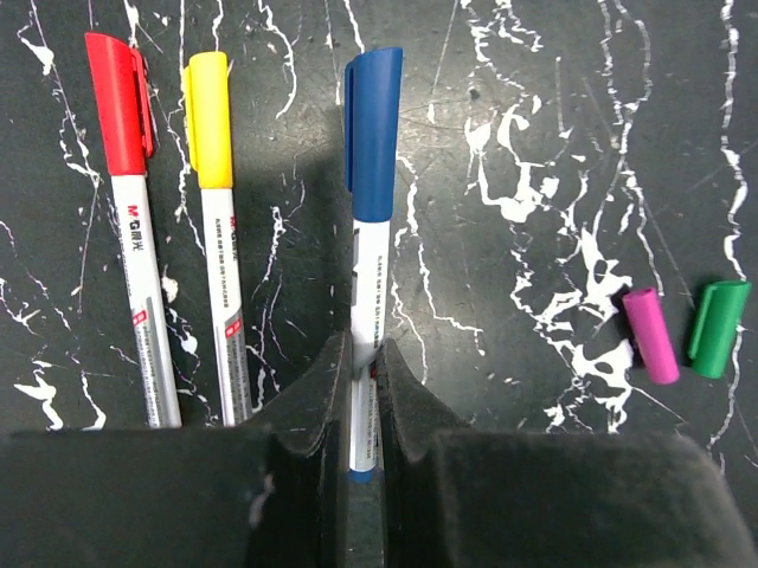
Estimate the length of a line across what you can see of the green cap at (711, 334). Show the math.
Physical span ≈ 4.1 cm
Edges: (699, 374), (728, 280)
Span in pixels = √((728 - 699)² + (374 - 280)²) = 98 px
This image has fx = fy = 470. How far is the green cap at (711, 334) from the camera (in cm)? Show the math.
Distance = focal length × physical span / span in pixels = 470 × 4.1 / 98 = 19.7 cm
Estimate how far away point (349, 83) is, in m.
0.113
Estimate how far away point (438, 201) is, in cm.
17.2
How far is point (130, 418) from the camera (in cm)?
17.5
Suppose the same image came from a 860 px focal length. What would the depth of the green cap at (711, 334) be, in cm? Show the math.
Distance = focal length × physical span / span in pixels = 860 × 4.1 / 98 = 36.0 cm
